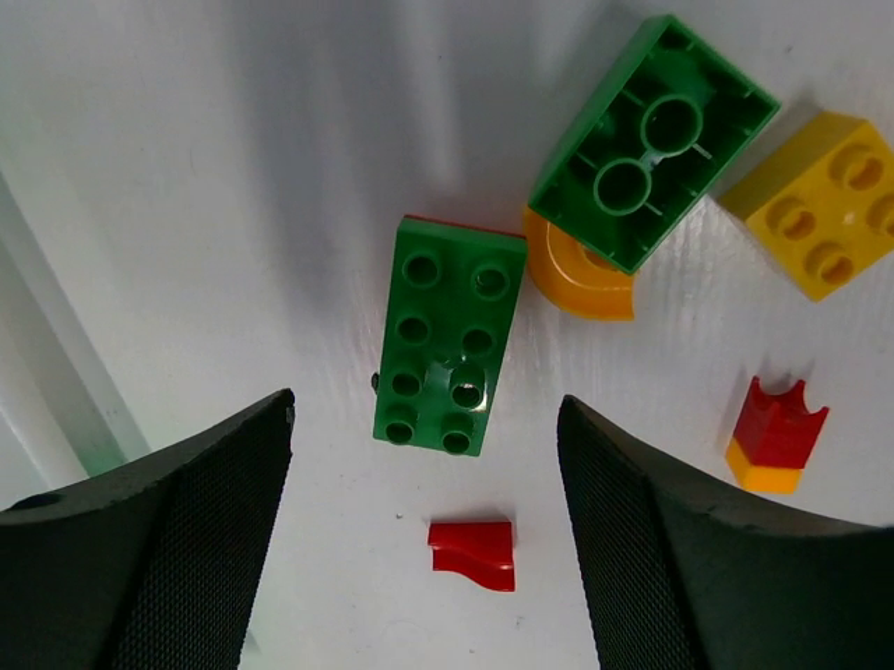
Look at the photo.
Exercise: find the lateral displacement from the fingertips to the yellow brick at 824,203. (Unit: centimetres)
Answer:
About 9.3 centimeters to the right, I think.
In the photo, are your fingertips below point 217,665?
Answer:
No.
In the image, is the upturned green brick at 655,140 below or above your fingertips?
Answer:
The upturned green brick at 655,140 appears above the fingertips in the image.
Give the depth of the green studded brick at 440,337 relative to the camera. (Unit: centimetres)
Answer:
Its depth is about 13.8 centimeters.
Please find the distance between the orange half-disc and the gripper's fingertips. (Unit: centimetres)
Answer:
Estimated at 5.5 centimeters.
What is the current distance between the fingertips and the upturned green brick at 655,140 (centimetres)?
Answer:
8.6 centimeters in a straight line.
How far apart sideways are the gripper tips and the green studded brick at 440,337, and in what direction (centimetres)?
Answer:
Probably 0.5 centimeters to the right.
